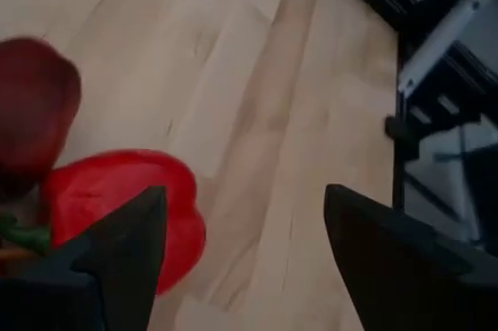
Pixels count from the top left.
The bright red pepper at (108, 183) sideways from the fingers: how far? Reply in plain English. 56 millimetres left or so.
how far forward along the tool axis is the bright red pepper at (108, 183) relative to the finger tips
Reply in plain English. Around 44 millimetres to go.
